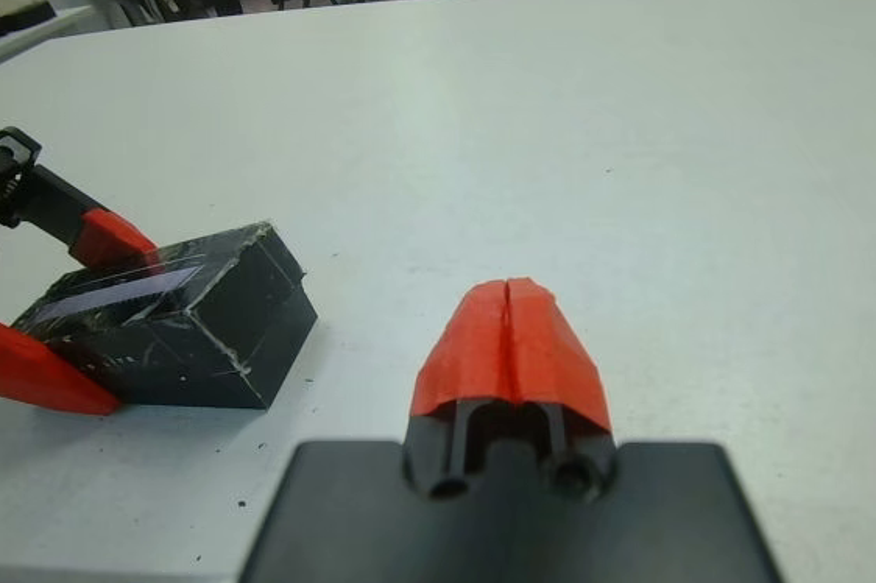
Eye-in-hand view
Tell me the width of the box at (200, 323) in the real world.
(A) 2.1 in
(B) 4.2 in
A
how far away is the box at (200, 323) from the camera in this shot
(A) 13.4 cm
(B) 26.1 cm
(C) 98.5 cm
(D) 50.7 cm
A
